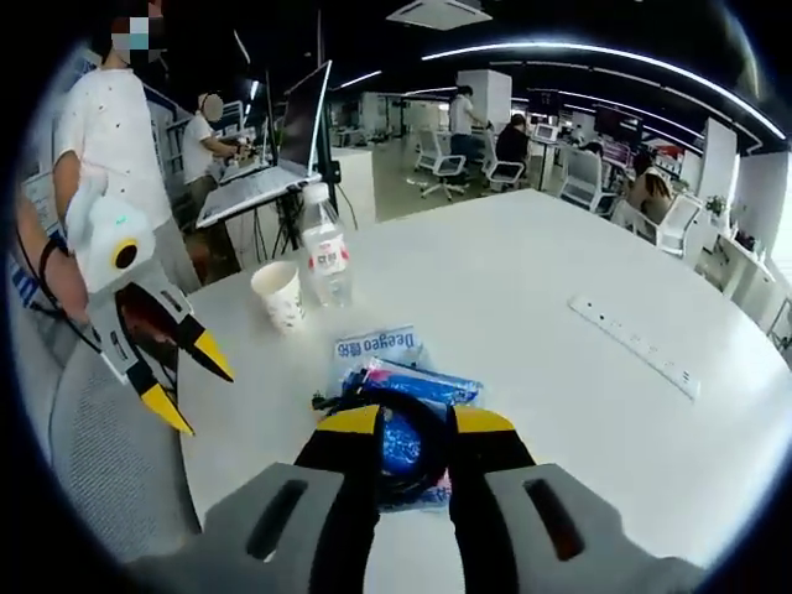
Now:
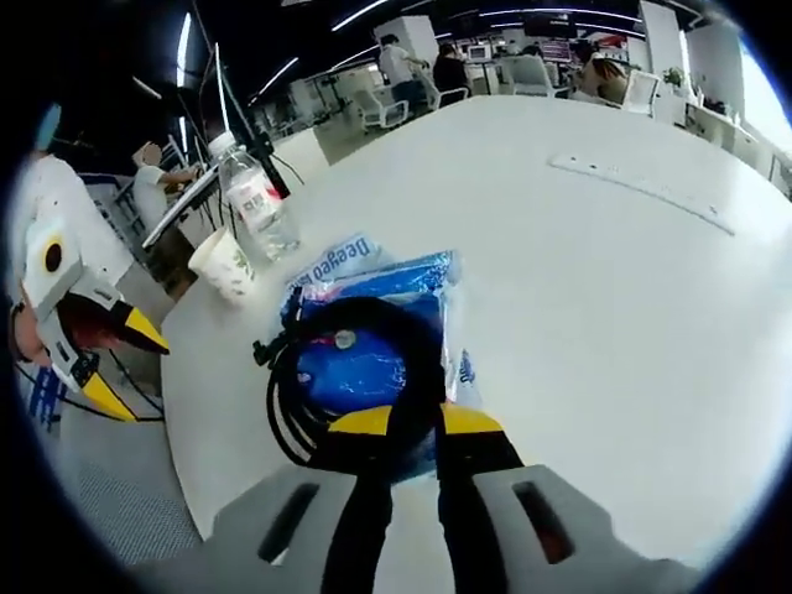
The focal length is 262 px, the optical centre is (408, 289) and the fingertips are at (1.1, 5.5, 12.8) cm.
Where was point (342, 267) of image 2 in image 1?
[389, 350]
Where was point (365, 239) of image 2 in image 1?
[413, 335]
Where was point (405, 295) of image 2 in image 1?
[438, 404]
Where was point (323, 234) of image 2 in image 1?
[373, 302]
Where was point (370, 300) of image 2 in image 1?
[412, 399]
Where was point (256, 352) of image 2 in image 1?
[315, 399]
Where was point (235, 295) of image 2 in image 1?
[284, 325]
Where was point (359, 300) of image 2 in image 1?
[404, 395]
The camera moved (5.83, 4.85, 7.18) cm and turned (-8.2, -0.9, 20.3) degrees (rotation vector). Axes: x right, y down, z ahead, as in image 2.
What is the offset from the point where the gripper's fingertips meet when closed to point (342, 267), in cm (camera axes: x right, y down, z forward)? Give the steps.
In image 1: (389, 350)
Lens distortion: small
Without the rotation = (389, 350) rotated by (8.2, 0.9, -20.3) degrees = (409, 314)
Parallax in x = 409 − 342 = 67 px
Pixels from centre = 409 − 408 = 1 px
Depth = (focal length × move right − pixels from centre × move ahead) / parallax = (262 × 5.83 − 1 × 7.18) / 67 = (1527.46 − 7.18) / 67 = 1520.28 / 67 = 22.7 cm
Right of the camera ≈ -5.9 cm
Down from the camera ≈ -1.9 cm
Offset = (right, down, depth) − fingertips = (-5.9, -1.9, 22.7) − (1.1, 5.5, 12.8) = (-7.0, -7.4, 9.9) cm
Between the fingers? no
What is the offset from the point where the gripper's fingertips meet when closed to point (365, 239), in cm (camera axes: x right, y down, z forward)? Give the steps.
In image 1: (413, 335)
Lens distortion: small
Without the rotation = (413, 335) rotated by (8.2, 0.9, -20.3) degrees = (426, 293)
Parallax in x = 426 − 365 = 61 px
Pixels from centre = 426 − 408 = 18 px
Depth = (focal length × move right − pixels from centre × move ahead) / parallax = (262 × 5.83 − 18 × 7.18) / 61 = (1527.46 − 129.24) / 61 = 1398.22 / 61 = 22.9 cm
Right of the camera = (x − centre x) × depth / focal length = (365 − 408) × 22.9 / 262 = -3.8 cm
Down from the camera = (y − centre y) × depth / focal length = (239 − 289) × 22.9 / 262 = -4.4 cm
Offset = (right, down, depth) − fingertips = (-3.8, -4.4, 22.9) − (1.1, 5.5, 12.8) = (-4.9, -9.9, 10.1) cm
Between the fingers? no
